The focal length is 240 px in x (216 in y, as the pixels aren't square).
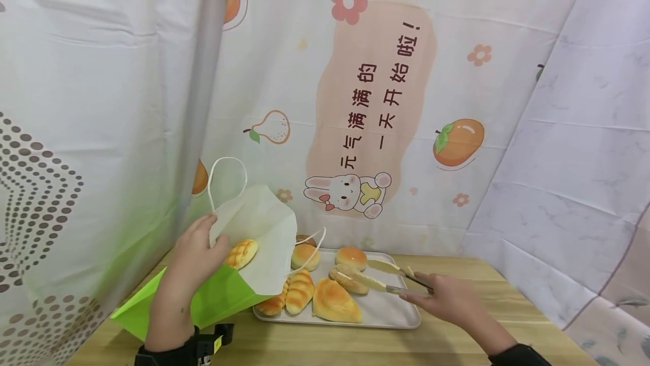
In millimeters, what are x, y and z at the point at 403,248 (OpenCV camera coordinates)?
(268, 237, 760)

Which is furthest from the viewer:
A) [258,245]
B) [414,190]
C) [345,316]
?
[414,190]

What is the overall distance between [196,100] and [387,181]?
0.54 m

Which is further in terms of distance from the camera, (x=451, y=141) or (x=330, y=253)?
(x=330, y=253)

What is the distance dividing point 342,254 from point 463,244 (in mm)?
404

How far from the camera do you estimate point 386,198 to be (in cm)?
69.6

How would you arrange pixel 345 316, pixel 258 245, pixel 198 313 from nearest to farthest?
pixel 198 313 < pixel 345 316 < pixel 258 245

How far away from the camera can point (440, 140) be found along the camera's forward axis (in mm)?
641

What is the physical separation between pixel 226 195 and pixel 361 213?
39.5cm

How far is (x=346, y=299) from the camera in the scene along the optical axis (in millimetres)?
523

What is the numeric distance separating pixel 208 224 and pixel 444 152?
0.61 meters

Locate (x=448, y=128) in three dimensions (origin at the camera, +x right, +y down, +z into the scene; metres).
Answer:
(0.341, -0.160, 0.628)

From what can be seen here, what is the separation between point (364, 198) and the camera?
690 mm

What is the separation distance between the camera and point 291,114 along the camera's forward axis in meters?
0.59

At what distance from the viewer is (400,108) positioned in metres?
0.59

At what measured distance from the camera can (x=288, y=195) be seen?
0.68 metres

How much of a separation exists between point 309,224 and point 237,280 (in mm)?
374

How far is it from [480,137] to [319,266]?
594 mm

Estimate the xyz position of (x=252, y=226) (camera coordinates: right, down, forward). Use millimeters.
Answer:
(-185, 132, 640)

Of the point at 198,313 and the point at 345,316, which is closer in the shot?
the point at 198,313

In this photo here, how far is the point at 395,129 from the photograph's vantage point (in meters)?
0.62

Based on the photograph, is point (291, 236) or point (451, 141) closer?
point (291, 236)

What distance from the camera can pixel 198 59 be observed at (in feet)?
1.72
